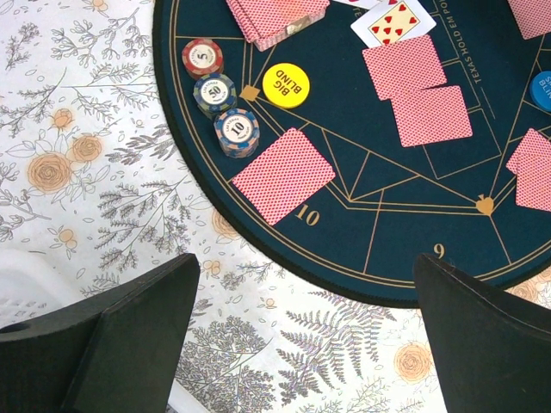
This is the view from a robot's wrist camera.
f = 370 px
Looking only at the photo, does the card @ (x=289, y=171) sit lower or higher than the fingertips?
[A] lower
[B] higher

B

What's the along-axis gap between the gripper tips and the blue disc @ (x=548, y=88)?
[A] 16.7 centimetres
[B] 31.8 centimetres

B

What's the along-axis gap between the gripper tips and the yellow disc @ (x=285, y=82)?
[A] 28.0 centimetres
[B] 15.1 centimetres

A

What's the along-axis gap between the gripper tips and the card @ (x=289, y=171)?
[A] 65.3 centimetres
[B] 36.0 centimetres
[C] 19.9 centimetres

C

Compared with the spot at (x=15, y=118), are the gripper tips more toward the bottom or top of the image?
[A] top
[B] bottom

B

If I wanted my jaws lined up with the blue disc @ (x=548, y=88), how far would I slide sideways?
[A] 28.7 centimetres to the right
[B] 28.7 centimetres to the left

A

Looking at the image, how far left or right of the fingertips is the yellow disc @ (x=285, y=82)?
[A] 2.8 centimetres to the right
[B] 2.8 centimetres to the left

B

